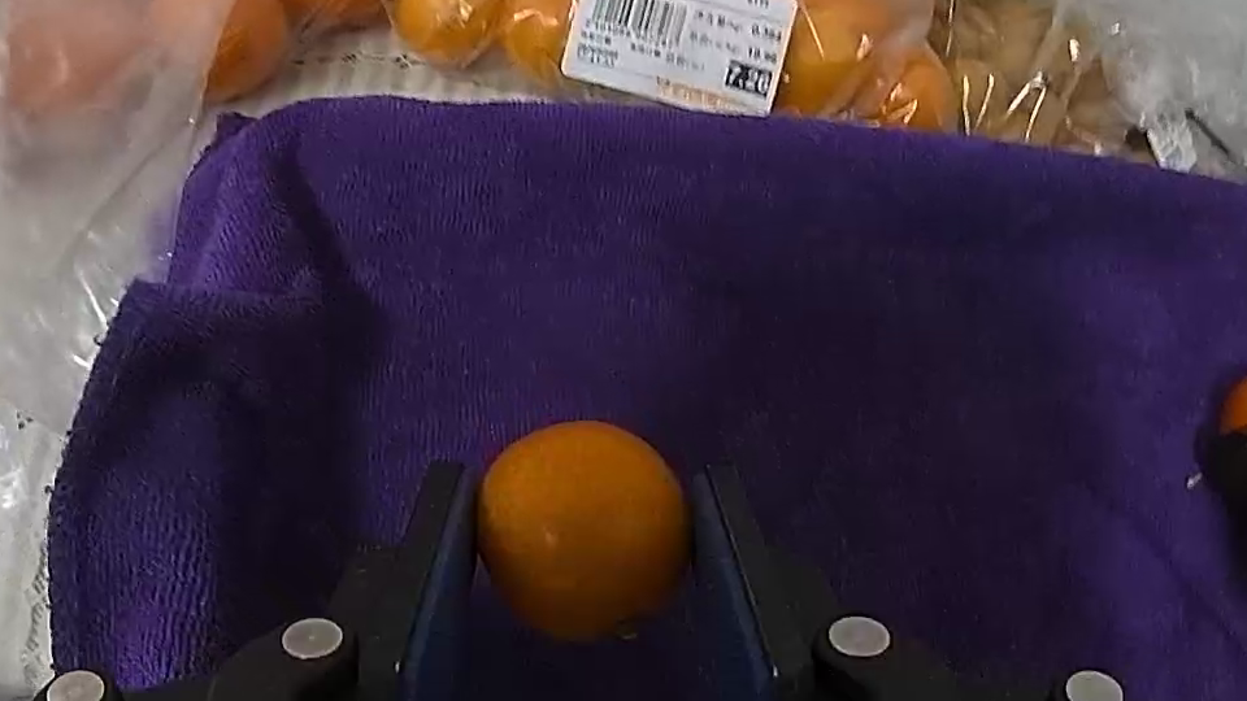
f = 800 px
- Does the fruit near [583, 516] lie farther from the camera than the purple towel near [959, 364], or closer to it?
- closer
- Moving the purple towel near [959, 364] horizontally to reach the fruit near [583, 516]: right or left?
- left
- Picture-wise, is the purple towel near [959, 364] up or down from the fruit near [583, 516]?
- up
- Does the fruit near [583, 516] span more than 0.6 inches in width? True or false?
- true
